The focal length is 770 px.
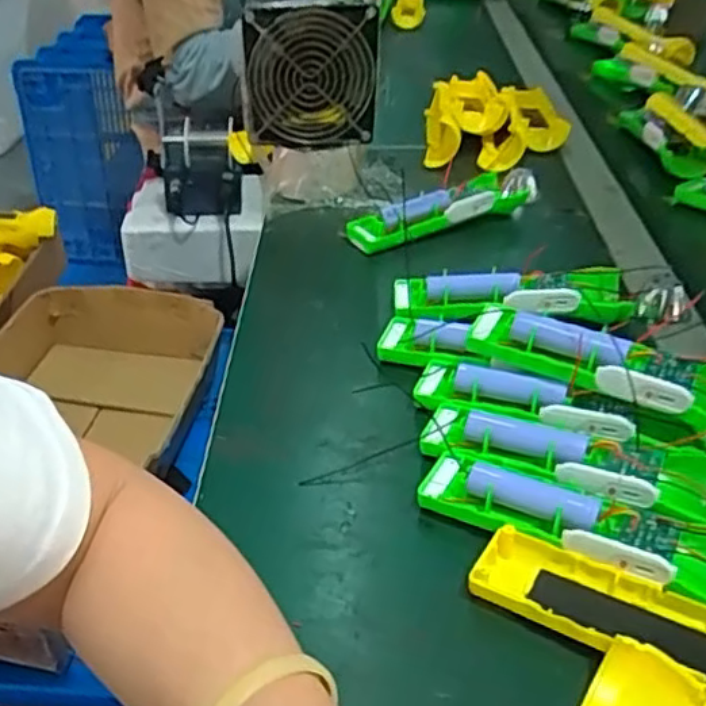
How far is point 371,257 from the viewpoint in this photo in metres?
0.69

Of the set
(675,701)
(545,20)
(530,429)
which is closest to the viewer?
(675,701)

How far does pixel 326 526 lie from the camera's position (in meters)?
0.42

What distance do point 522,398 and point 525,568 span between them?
4.63 inches

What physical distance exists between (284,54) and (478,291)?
298mm

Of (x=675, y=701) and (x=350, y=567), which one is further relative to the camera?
(x=350, y=567)

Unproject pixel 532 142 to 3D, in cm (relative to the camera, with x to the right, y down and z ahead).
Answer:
(18.8, -22.3, 89.0)

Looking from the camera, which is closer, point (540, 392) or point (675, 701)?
point (675, 701)

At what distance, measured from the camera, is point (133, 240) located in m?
1.10

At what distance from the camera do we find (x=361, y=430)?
48.9cm

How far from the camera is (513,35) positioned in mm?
1315

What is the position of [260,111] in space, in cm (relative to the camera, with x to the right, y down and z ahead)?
(-9.0, -22.5, 74.0)

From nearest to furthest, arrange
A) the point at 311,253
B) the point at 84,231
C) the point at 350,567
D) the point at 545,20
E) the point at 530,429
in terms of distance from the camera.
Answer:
the point at 350,567 → the point at 530,429 → the point at 311,253 → the point at 545,20 → the point at 84,231

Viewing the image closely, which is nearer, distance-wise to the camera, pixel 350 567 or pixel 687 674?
pixel 687 674

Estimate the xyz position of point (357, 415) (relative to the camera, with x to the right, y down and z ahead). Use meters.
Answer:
(0.002, 0.042, 0.504)

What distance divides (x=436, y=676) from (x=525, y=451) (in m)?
0.15

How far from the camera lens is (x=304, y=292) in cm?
62.9

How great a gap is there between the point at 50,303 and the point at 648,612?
695mm

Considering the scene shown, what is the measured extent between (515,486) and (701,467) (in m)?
0.10

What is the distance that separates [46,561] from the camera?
0.27 metres

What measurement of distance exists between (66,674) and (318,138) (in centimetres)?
52.6

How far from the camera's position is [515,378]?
0.49m

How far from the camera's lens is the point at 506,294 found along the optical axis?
1.903 feet
